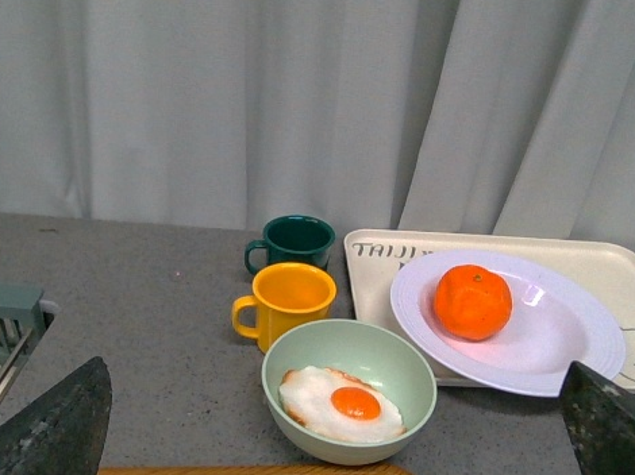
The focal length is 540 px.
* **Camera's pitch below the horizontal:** 28 deg
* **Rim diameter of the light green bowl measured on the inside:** 124 millimeters
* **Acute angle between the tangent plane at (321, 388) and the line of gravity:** 84 deg
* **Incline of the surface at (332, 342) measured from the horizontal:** 64 deg
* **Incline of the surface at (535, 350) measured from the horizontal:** 2 deg
